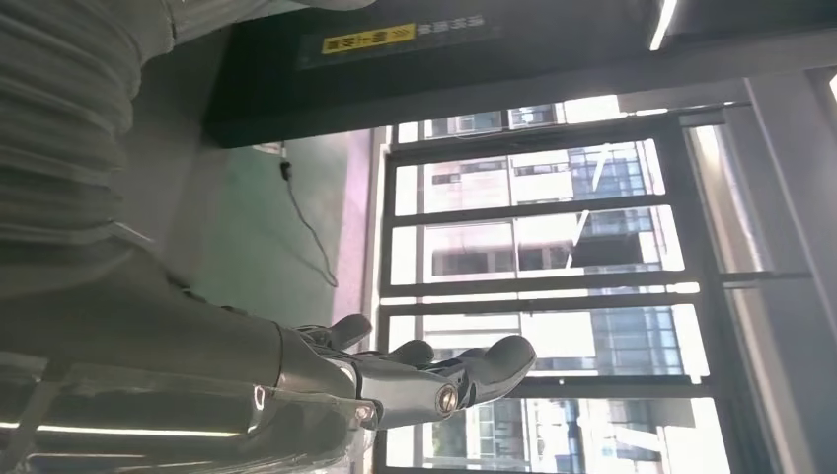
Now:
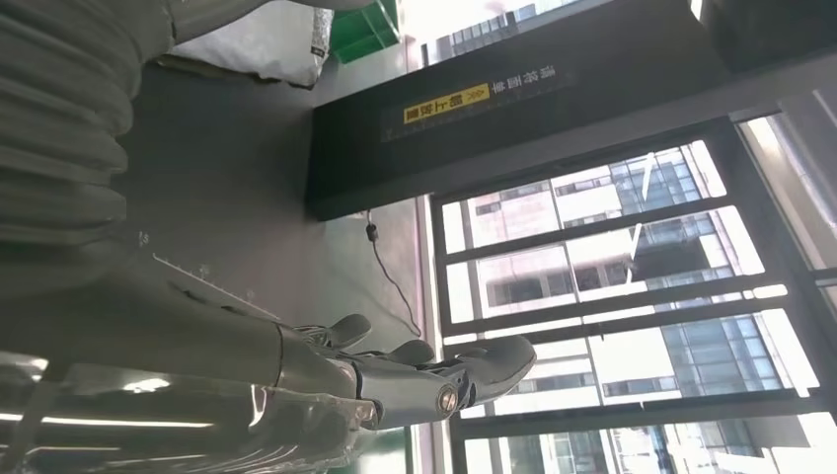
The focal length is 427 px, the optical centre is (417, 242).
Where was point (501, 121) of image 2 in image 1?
[421, 65]
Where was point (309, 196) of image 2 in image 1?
[209, 117]
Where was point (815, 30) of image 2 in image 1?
[729, 16]
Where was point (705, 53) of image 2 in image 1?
[628, 23]
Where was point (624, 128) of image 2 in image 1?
[540, 89]
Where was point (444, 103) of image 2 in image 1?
[367, 38]
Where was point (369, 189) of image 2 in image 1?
[276, 118]
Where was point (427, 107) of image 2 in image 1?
[349, 39]
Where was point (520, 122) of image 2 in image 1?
[439, 68]
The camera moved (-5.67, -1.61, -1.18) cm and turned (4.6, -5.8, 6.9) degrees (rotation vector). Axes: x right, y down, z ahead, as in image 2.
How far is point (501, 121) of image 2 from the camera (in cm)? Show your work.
Match in image 1: (421, 65)
Lens distortion: small
Without the rotation = (421, 65) rotated by (-4.6, 5.8, -6.9) degrees = (445, 102)
Shift in x = 445 − 501 = -56 px
Pixels from centre = 445 − 417 = 28 px
Depth = (focal length × move right − pixels from centre × move ahead) ÷ shift = (427 × (-5.67) − 28 × (-1.18)) ÷ (-56) = (-2421.09 − (-33.04)) ÷ (-56) = -2388.05 ÷ (-56) = 42.6 cm
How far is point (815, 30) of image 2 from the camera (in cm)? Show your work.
Match in image 1: (729, 16)
Lens distortion: small
Without the rotation = (729, 16) rotated by (-4.6, 5.8, -6.9) degrees = (755, 3)
Shift in x = 755 − 815 = -60 px
Pixels from centre = 755 − 417 = 338 px
Depth = (focal length × move right − pixels from centre × move ahead) ÷ shift = (427 × (-5.67) − 338 × (-1.18)) ÷ (-60) = (-2421.09 − (-398.84)) ÷ (-60) = -2022.25 ÷ (-60) = 33.7 cm
